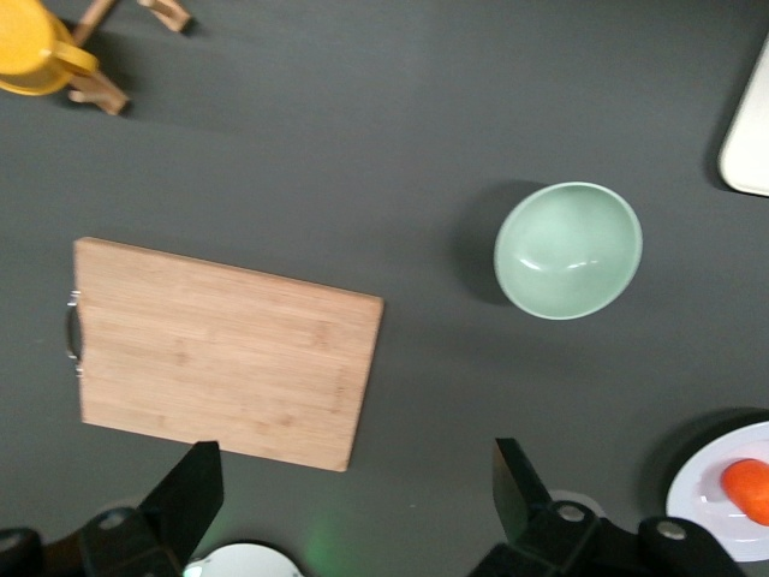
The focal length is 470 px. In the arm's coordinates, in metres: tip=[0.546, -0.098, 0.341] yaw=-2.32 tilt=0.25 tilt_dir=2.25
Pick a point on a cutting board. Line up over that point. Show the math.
Cutting board: at (244, 360)
Spot straight below the gripper: (389, 242)
Offset right in the picture: about -0.168 m
Offset up in the picture: about -0.133 m
Picture right, in the arm's axes = (cos(yaw), sin(yaw)) = (cos(-2.32), sin(-2.32)) = (-0.681, -0.732)
Picture up, in the arm's axes = (-sin(yaw), cos(yaw)) = (0.732, -0.681)
Move = offset right * picture right + offset up * picture up = -0.168 * (-0.681, -0.732) + (-0.133) * (0.732, -0.681) = (0.017, 0.214) m
Goal = tip + move = (0.546, -0.098) + (0.017, 0.214) = (0.563, 0.116) m
Length of the move = sqrt(0.017^2 + 0.214^2) = 0.215 m
Lined up to begin with (within 0.02 m)? 0.215 >= 0.02, so no
